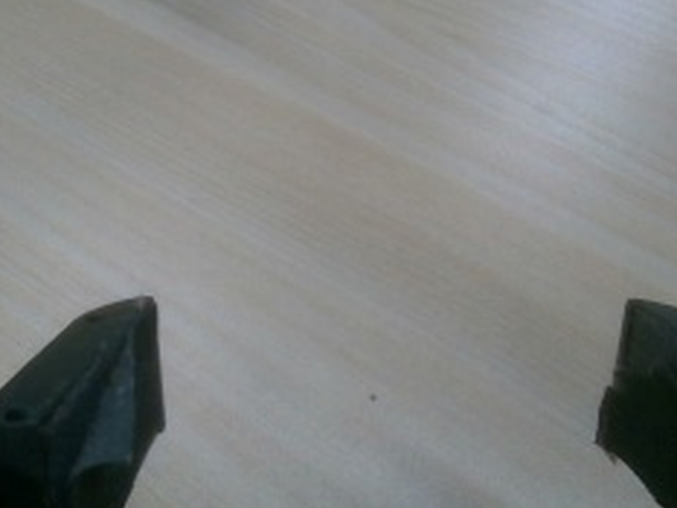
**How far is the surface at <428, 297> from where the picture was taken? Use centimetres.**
Roughly 16.3cm

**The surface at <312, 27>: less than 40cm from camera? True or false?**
True

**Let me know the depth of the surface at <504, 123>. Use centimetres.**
Roughly 20.2cm

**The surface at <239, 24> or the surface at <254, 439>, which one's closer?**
The surface at <254, 439>

